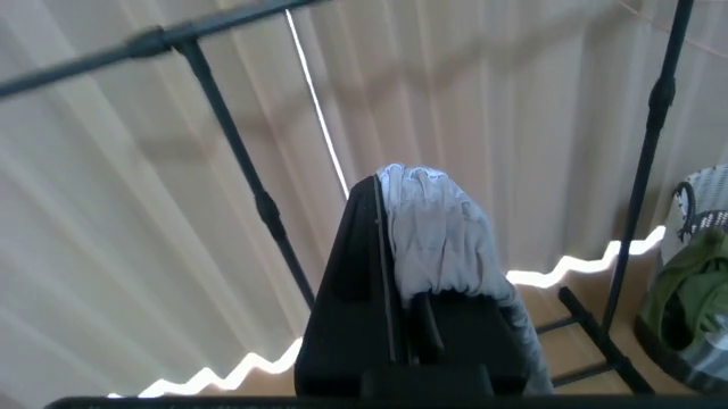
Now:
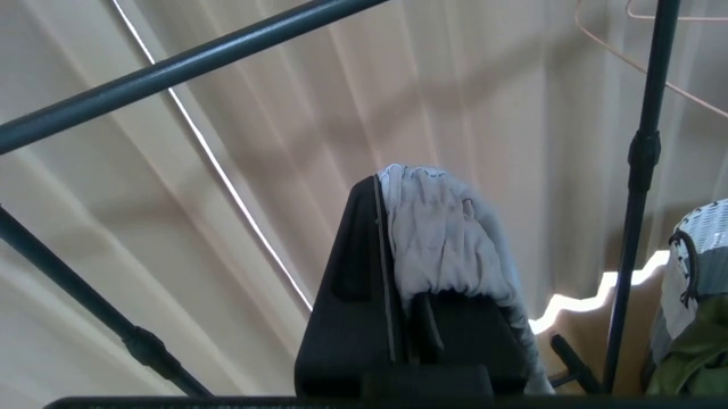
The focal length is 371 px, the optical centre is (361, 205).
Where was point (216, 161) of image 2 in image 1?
[313, 88]
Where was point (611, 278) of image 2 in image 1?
[615, 246]
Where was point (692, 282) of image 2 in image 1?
[688, 221]
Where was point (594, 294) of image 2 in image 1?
[600, 258]
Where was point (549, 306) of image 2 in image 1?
[559, 264]
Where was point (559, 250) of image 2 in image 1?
[574, 209]
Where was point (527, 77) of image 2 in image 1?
[567, 44]
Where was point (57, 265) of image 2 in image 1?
[232, 124]
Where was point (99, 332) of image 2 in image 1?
[182, 235]
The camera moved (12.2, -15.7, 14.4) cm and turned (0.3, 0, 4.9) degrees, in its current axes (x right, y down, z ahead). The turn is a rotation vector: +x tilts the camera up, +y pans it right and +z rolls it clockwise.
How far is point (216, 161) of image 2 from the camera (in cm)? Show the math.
In image 1: (313, 88)
Lens distortion: small
Without the rotation = (313, 88) rotated by (-0.3, 0, -4.9) degrees = (303, 95)
Parallax in x = 303 - 216 = 87 px
Pixels from centre = 303 - 361 = -58 px
Depth = (focal length × move right - pixels from centre × move ahead) / parallax = (371 × 12.2 - (-58) × 14.4) / 87 = (4526.2 - (-835.2)) / 87 = 5361.4 / 87 = 61.6 cm
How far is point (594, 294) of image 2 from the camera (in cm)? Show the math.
In image 1: (600, 258)
Lens distortion: small
Without the rotation = (600, 258) rotated by (-0.3, 0, -4.9) degrees = (604, 239)
Parallax in y = 239 - 294 = -55 px
Pixels from centre = 239 - 205 = 34 px
Depth = (focal length × move down - pixels from centre × move ahead) / parallax = (371 × (-15.7) - 34 × 14.4) / (-55) = (-5824.7 - 489.6) / (-55) = -6314.3 / (-55) = 114.8 cm
